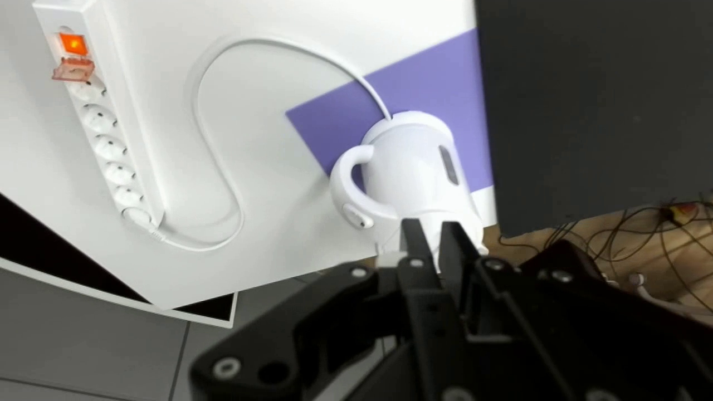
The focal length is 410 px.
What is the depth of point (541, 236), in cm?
187.7
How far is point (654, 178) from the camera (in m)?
0.652
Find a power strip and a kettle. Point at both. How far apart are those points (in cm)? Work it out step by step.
Power strip: at (101, 123), depth: about 49.3 cm
Kettle: at (413, 175), depth: about 45.9 cm
Gap in the image plane: about 37.7 cm
Depth gap = 49.3 - 45.9 = 3.4 cm
Total distance = sqrt(gap in the image plane^2 + depth gap^2) = sqrt(37.7^2 + 3.4^2) = 37.9 cm
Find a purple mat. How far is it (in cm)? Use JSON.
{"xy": [335, 130], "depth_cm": 55.5}
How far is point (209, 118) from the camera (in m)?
0.532
